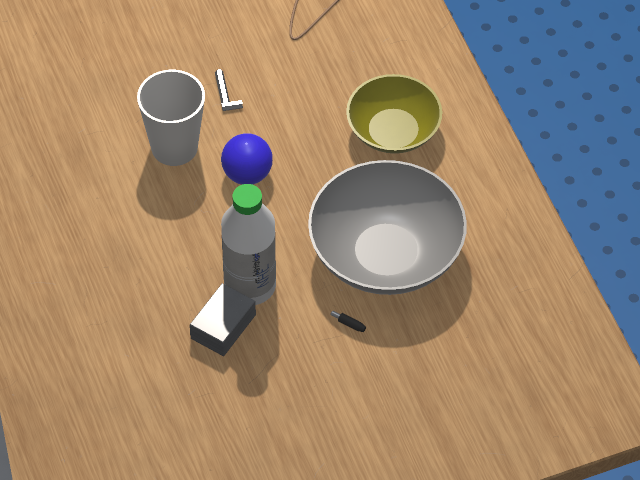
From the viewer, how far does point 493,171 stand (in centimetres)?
289.7

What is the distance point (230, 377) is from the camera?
8.997 ft

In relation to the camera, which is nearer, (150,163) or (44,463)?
(44,463)

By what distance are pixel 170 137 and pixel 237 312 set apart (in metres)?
0.22

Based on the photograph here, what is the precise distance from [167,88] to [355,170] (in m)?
0.23

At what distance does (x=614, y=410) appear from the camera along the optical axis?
272.1 cm

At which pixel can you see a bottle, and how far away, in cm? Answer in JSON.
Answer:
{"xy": [249, 245], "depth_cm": 270.1}

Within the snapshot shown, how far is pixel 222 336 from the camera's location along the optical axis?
2737mm

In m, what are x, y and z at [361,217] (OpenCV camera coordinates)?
(0.045, -0.025, 2.852)

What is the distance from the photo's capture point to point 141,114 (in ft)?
9.33

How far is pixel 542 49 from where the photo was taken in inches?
163.08

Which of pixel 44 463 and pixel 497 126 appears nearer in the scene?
pixel 44 463

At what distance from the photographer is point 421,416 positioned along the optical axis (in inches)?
106.93

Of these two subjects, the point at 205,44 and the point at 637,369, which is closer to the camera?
the point at 637,369

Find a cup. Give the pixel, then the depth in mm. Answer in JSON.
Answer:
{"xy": [172, 115], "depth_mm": 2907}

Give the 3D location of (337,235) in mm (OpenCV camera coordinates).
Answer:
(19, -5, 2833)

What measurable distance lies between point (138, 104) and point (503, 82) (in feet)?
4.48

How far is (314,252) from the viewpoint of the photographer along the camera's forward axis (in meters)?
2.83

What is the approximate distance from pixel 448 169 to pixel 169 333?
1.220 ft
